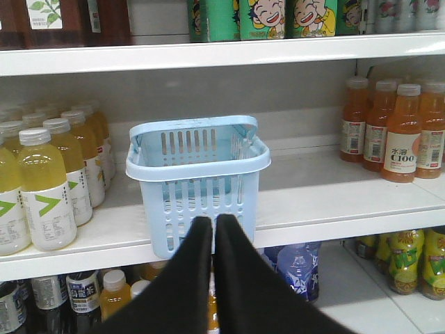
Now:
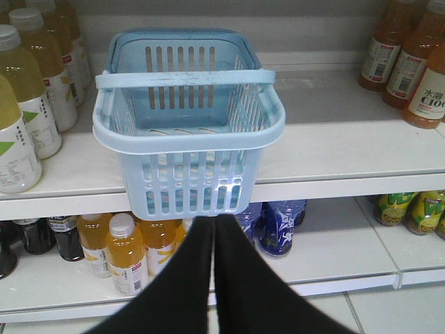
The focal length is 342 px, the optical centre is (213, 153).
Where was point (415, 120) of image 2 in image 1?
[392, 176]
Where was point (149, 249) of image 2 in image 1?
hidden
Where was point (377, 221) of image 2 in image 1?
[393, 290]
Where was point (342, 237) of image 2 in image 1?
[361, 308]
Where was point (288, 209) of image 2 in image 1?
[298, 270]
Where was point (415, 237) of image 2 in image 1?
[434, 303]
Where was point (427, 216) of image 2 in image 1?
[437, 275]
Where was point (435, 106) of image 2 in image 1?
[404, 161]
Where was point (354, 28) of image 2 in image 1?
[327, 117]
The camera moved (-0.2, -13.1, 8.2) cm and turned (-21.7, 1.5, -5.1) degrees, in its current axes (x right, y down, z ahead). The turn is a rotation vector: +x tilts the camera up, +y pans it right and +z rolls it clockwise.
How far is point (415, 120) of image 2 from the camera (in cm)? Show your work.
Match in image 1: (392, 176)
Lens distortion: small
With the camera's turn undone = (392, 176) rotated by (21.7, -1.5, 5.1) degrees = (390, 60)
Shift in y = 60 - 120 = -60 px
Pixels from centre = 60 - 153 = -93 px
Depth = (focal length * move down - pixels from centre * move ahead) / shift = (342 * (-13.1) - (-93) * 8.2) / (-60) = (-4480.2 - (-762.6)) / (-60) = -3717.6 / (-60) = 62.0 cm
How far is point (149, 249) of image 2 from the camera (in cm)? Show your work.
Match in image 1: hidden, so can't triangulate
Depth ~ 62.5 cm
